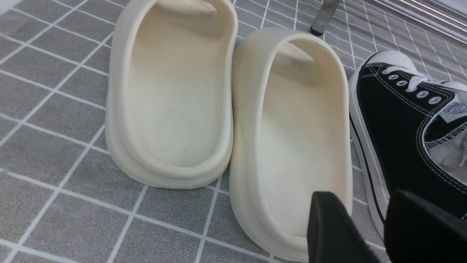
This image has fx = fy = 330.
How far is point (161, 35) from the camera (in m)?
0.321
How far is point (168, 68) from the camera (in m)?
0.297
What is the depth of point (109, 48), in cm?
32.4
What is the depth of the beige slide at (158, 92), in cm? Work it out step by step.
Actual size ≈ 9.5 cm
Opposite edges: (108, 90), (230, 95)
Apparent size = √((230 − 108)² + (95 − 90)²) = 122 px
Depth = focal length × actual size ÷ apparent size = 330 × 9.5 ÷ 122 = 25.7 cm
